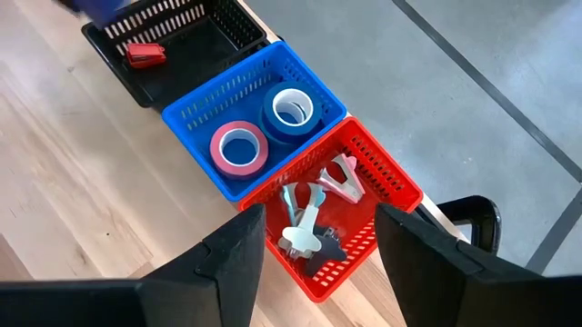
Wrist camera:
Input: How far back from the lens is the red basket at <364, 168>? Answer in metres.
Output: Close to 0.334 m.
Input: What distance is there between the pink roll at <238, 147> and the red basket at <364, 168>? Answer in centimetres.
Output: I'd say 14.3 cm.
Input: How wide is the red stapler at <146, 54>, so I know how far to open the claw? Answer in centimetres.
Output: I'd say 2.6 cm.
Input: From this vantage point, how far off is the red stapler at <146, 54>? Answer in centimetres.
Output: It's 32.7 cm away.
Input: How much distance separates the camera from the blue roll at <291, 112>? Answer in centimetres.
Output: Maybe 33.6 cm.
